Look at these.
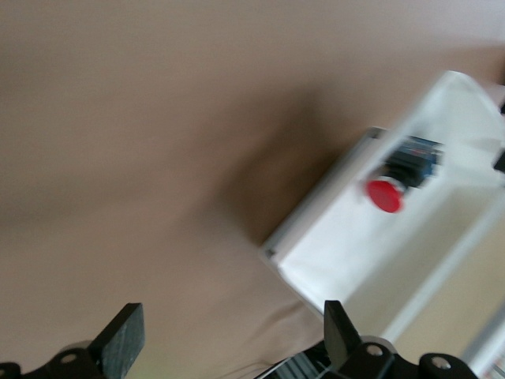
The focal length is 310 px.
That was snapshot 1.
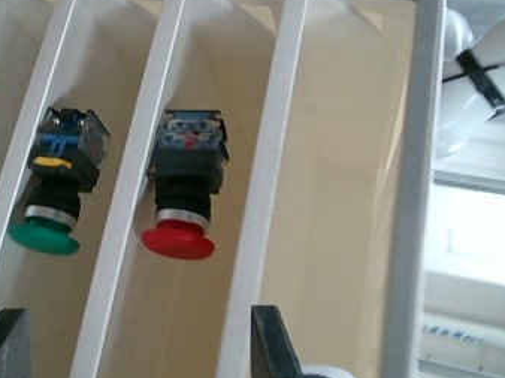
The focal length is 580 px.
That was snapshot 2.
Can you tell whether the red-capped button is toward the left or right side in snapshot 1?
Right
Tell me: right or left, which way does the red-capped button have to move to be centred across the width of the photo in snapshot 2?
Right
